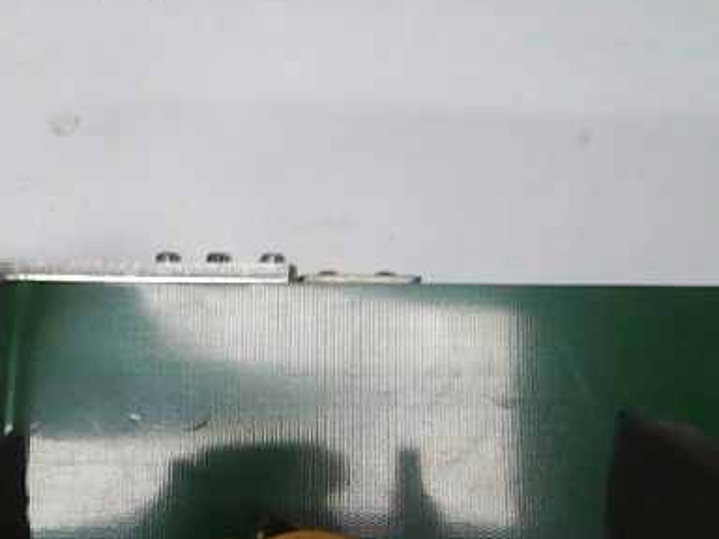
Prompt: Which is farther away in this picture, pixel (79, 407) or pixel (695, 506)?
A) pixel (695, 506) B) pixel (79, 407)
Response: B

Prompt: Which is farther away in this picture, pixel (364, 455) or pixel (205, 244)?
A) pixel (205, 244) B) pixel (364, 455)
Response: A

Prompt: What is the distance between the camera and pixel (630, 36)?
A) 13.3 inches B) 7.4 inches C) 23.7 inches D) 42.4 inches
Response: A

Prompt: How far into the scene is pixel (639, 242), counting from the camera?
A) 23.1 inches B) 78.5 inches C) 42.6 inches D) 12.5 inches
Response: D

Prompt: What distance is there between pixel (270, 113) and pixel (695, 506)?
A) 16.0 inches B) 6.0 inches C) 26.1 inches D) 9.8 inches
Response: D

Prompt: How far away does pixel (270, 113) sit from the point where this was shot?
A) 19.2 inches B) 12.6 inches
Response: B

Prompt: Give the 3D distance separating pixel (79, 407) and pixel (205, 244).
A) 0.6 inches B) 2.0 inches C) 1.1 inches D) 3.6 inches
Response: D

